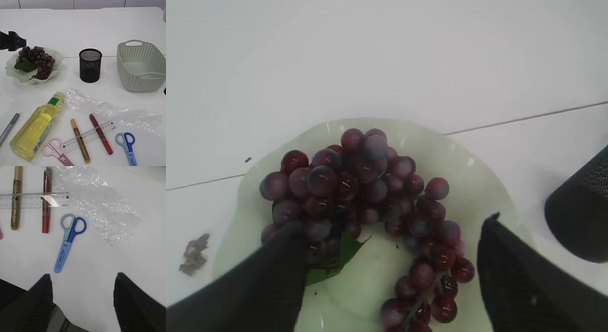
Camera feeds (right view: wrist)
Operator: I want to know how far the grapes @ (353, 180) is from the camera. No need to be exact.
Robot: 217 mm
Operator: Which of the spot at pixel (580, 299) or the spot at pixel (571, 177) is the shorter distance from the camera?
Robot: The spot at pixel (580, 299)
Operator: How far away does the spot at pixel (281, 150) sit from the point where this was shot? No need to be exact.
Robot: 314 mm
